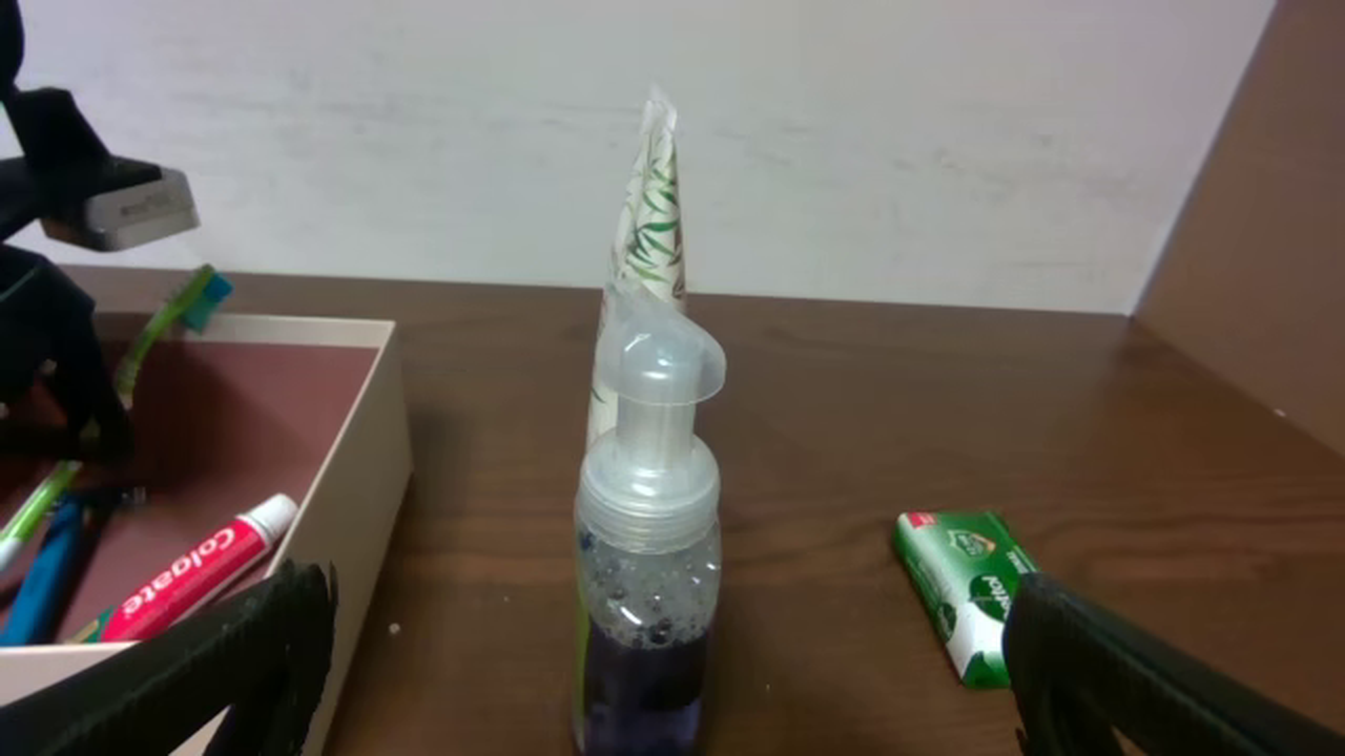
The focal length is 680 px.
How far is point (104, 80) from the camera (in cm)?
49.6
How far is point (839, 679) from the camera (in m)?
0.289
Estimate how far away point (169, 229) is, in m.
0.274
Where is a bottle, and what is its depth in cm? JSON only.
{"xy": [646, 502], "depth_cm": 18.4}
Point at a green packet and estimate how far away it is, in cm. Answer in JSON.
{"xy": [963, 559], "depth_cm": 31.6}
